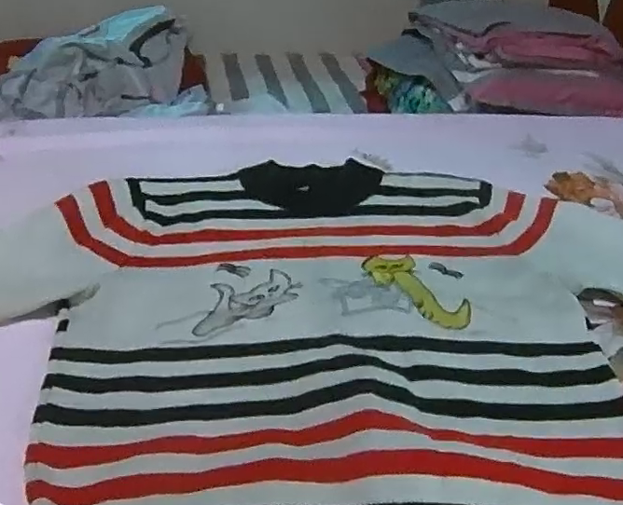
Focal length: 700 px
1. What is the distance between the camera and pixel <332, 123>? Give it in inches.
36.1 inches
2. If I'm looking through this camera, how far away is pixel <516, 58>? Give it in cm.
139.1 centimetres
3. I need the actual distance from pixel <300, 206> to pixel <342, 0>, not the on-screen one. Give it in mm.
1643 millimetres
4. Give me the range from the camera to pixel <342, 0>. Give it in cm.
216.5 centimetres
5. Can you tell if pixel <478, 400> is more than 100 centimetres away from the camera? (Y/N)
N
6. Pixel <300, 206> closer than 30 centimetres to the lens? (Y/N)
N
